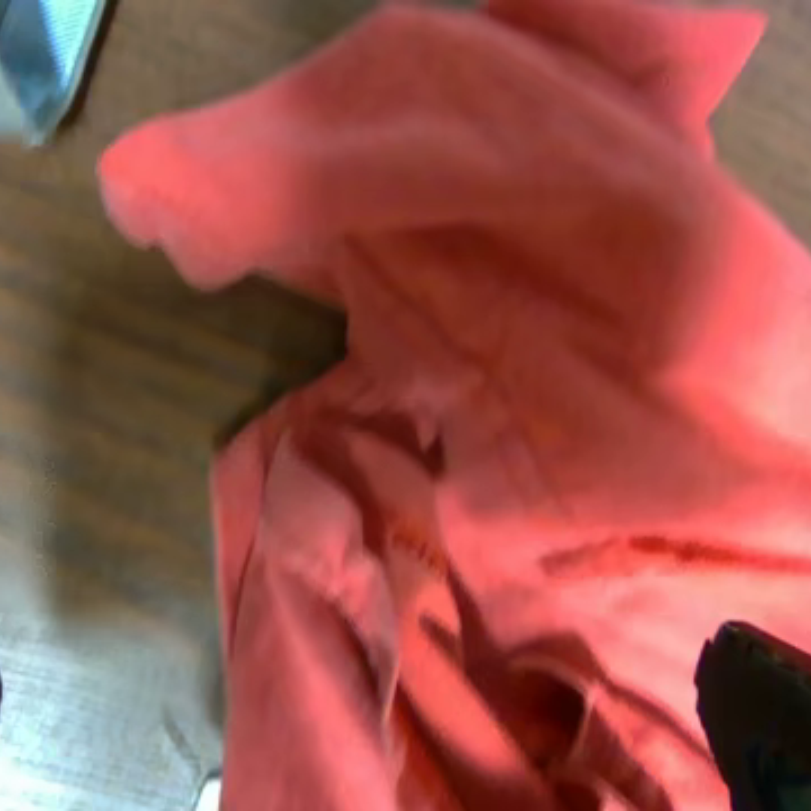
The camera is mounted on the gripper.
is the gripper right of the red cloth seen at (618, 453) no
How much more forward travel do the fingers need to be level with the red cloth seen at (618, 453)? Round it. 6cm
